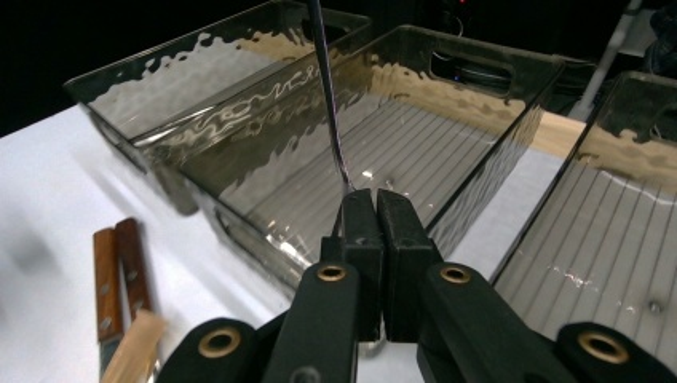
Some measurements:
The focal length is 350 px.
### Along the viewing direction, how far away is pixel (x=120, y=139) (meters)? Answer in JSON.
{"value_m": 0.257}

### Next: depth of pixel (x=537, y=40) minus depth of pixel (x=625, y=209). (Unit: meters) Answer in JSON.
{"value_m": 1.025}

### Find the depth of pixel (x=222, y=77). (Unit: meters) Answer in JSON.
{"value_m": 0.422}

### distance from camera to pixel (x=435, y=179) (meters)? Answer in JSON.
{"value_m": 0.291}

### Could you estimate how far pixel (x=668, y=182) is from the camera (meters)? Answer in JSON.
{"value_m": 0.265}

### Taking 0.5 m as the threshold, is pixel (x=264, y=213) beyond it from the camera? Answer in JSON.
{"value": false}

